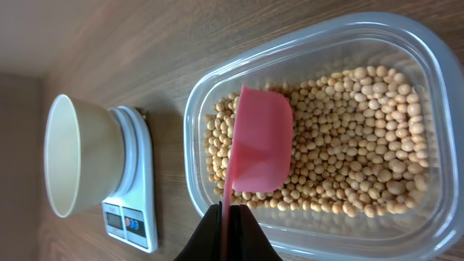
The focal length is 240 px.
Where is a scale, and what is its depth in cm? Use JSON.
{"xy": [127, 206], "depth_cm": 35.5}
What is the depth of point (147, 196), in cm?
32.8
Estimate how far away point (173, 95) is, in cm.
32.2
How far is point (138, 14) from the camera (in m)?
0.398
